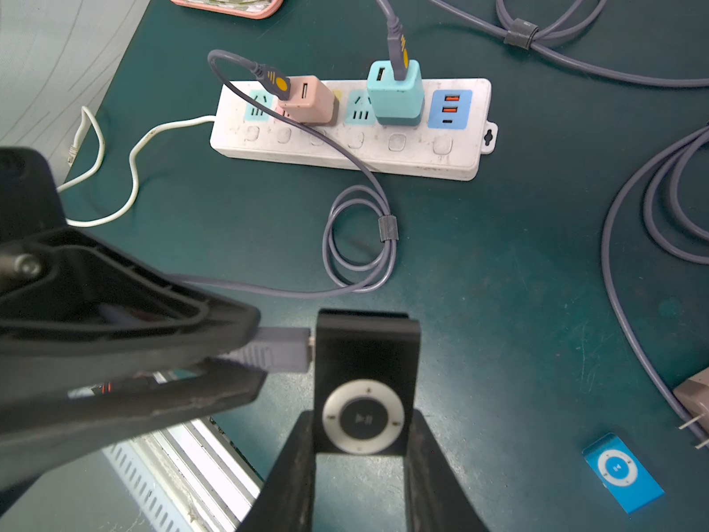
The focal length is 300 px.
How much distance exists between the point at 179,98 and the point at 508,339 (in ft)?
1.672

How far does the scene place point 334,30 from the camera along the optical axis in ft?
1.158

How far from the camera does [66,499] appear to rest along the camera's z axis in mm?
408

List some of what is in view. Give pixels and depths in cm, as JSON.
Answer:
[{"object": "coil", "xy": [360, 249], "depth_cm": 30.9}, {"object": "teal charger", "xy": [393, 96], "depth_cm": 24.3}, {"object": "white power strip", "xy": [376, 154], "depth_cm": 28.4}]

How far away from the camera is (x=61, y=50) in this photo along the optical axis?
0.438 meters

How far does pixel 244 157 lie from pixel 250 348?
0.321 meters

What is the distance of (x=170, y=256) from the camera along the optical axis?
39.7 centimetres

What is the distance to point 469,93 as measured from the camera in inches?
10.23

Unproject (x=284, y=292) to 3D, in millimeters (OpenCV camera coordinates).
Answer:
(-76, 27, 330)

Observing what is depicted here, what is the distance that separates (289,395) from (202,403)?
0.250 m

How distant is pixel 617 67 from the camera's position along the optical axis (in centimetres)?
25.1

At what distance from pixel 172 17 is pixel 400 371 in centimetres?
61.6

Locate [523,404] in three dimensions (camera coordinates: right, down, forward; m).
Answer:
(0.139, 0.106, 0.246)

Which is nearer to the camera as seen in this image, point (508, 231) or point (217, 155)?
point (508, 231)

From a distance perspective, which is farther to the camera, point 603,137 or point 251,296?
point 251,296

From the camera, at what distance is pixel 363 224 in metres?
0.311

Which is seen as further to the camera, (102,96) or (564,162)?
(102,96)

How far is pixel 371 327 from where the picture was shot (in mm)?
77
